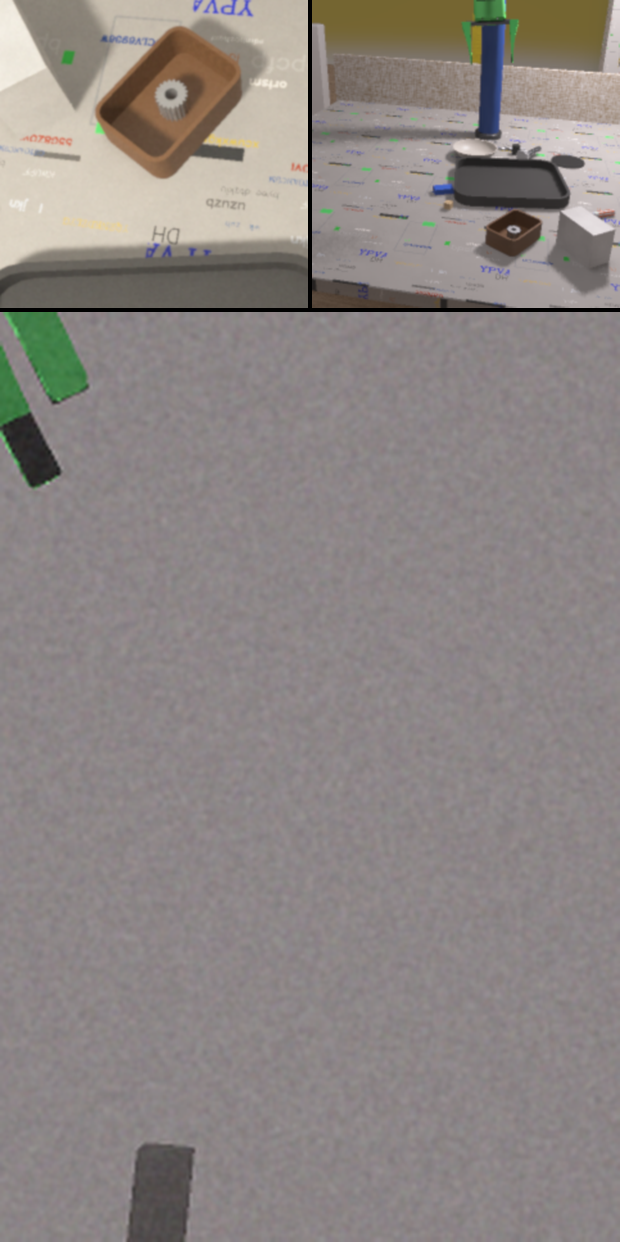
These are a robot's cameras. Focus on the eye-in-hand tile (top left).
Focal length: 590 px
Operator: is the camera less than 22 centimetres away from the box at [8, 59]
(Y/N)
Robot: N
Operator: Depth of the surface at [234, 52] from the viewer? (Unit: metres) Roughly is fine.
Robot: approx. 0.52 metres
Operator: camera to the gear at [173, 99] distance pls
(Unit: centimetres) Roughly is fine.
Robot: approx. 48 centimetres
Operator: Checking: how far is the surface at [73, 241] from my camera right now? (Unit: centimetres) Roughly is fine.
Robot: approx. 48 centimetres
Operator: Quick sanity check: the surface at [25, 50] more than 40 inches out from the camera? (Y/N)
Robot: N
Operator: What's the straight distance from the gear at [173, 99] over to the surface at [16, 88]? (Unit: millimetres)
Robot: approx. 120 millimetres
